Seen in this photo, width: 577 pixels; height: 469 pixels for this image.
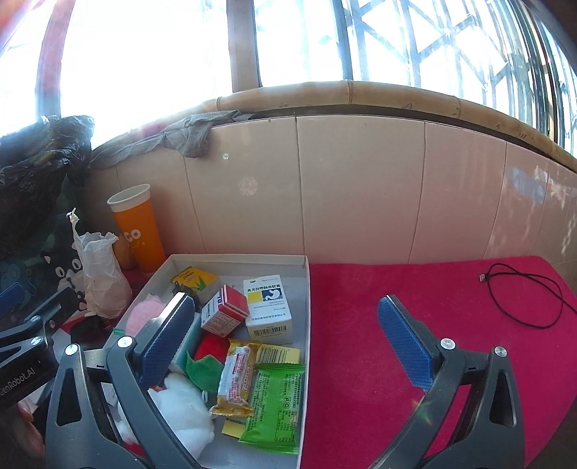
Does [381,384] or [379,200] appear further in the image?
[379,200]

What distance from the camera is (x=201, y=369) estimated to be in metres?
0.175

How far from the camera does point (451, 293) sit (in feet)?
0.917

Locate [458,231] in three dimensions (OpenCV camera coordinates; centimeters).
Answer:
(32.0, -0.8, 32.2)

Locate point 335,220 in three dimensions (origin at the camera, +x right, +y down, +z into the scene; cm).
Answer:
(8.2, -2.6, 35.5)

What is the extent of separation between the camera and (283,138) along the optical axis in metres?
0.306

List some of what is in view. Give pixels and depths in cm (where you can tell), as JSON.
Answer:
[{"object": "red-topped box", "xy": [226, 314], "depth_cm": 22.1}, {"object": "green packet", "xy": [275, 399], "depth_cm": 16.1}, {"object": "white medicine box", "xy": [266, 303], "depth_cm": 24.9}, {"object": "white cardboard tray", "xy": [238, 258], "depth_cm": 36.7}, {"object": "black cable", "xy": [523, 296]}]

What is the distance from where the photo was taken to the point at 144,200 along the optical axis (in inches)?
12.66

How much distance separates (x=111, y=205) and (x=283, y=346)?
34.8 cm

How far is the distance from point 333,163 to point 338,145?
2.8 centimetres

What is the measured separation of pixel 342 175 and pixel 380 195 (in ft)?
0.227

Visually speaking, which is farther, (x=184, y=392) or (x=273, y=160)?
(x=273, y=160)

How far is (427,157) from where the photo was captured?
0.280 metres

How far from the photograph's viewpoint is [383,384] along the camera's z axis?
0.188 meters

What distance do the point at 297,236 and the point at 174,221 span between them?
0.247 m

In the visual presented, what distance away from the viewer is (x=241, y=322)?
252 millimetres

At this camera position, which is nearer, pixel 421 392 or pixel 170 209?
pixel 421 392

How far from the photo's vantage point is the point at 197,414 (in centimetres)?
13.6
